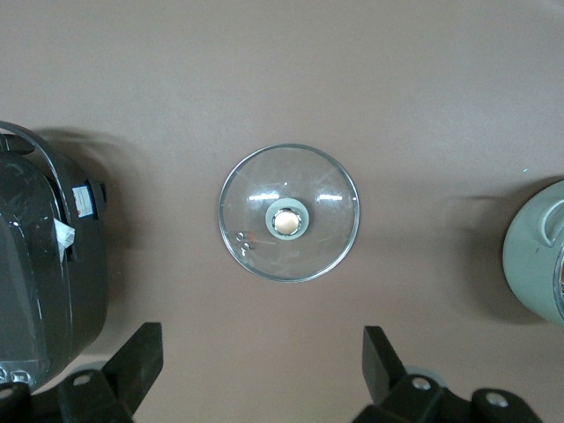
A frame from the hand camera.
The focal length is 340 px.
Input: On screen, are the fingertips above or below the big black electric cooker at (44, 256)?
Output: below
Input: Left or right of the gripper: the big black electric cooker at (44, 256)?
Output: left
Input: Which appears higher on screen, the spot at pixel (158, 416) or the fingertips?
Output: the fingertips
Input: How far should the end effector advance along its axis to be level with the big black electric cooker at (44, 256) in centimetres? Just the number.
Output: 27.5
